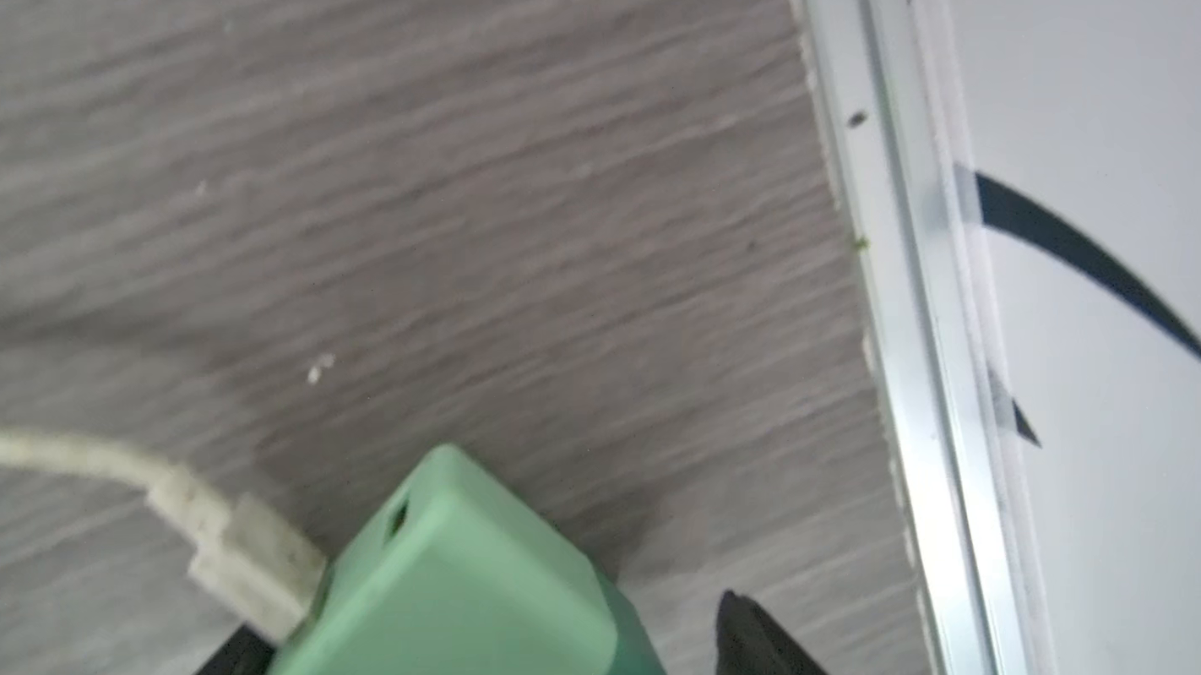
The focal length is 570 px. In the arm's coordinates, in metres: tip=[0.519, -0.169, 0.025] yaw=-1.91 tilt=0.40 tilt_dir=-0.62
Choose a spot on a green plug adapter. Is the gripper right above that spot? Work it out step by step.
Green plug adapter: at (455, 633)
Where the gripper would land: (520, 624)
Gap right in the image ≈ -0.011 m
Gap up in the image ≈ 0.011 m
Image right, in the arm's axes = (cos(yaw), sin(yaw)) = (cos(-1.91), sin(-1.91)) = (-0.333, -0.943)
Image up, in the arm's axes = (-sin(yaw), cos(yaw)) = (0.943, -0.333)
Move = gap right · image right + gap up · image up = -0.011 · (-0.333, -0.943) + 0.011 · (0.943, -0.333) = (0.014, 0.007) m
Target = tip + move = (0.519, -0.169) + (0.014, 0.007) = (0.533, -0.162) m
Length of the move = √(0.014² + 0.007²) = 0.016 m
Lined up (within 0.02 m)? 0.016 < 0.02, so yes
